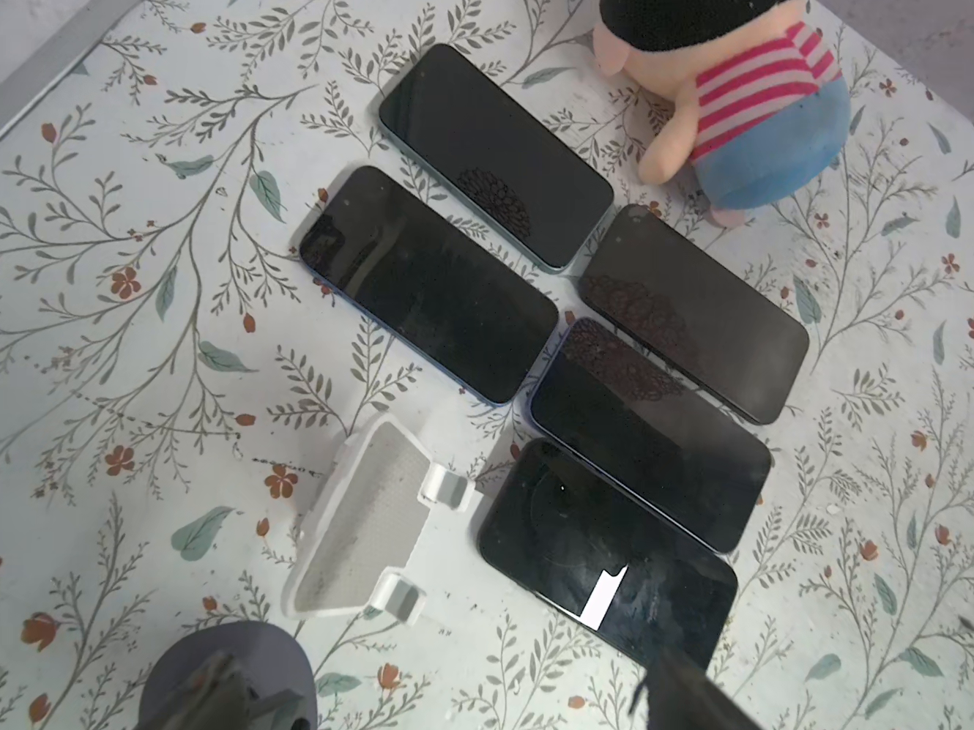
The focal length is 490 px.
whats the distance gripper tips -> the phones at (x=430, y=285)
0.221 metres
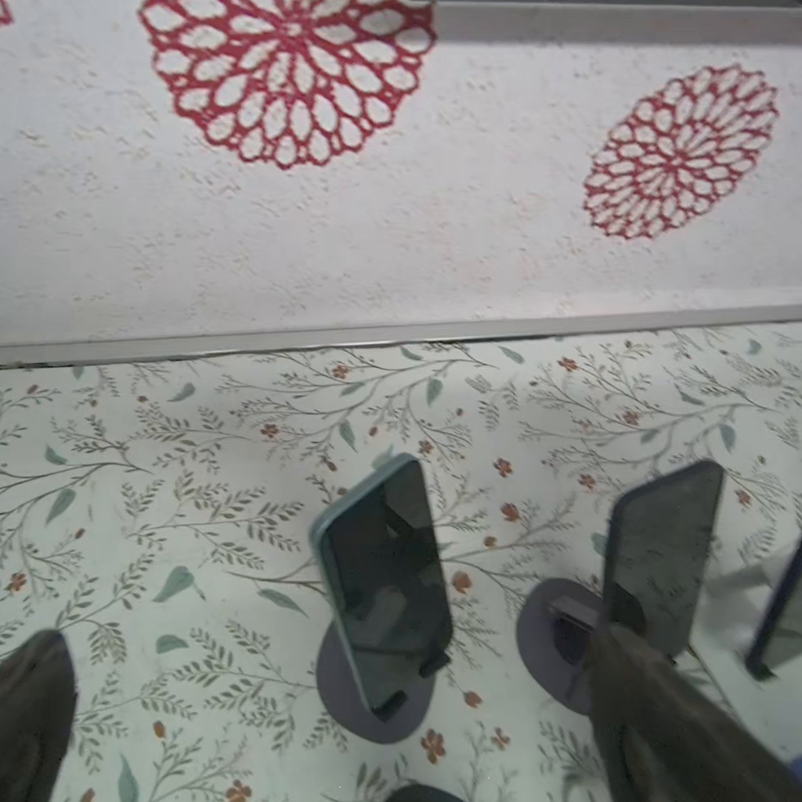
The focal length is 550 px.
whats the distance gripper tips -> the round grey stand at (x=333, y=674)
0.332 metres
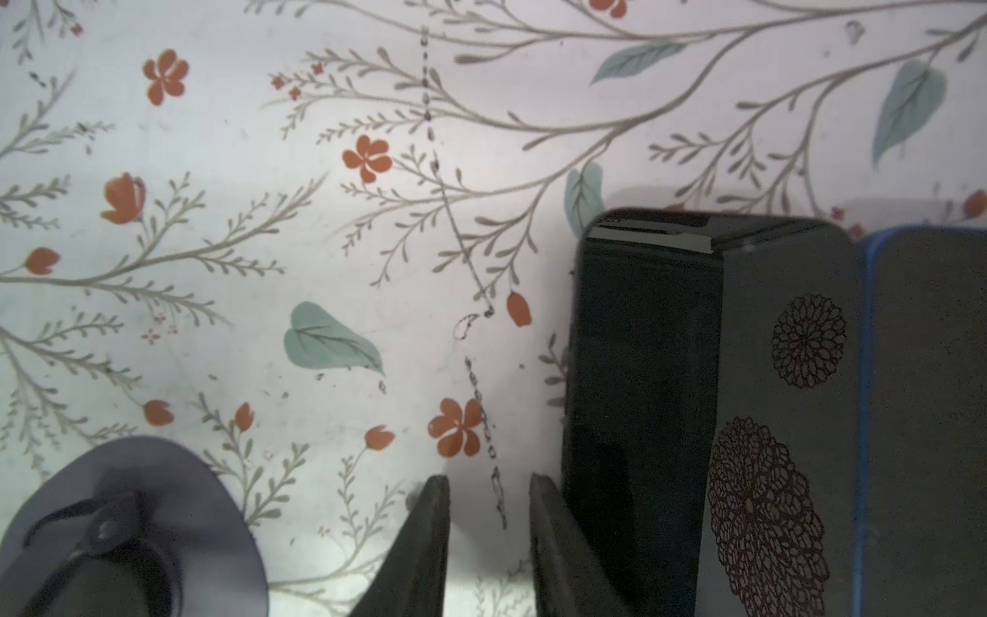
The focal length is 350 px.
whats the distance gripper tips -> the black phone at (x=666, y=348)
0.062 metres
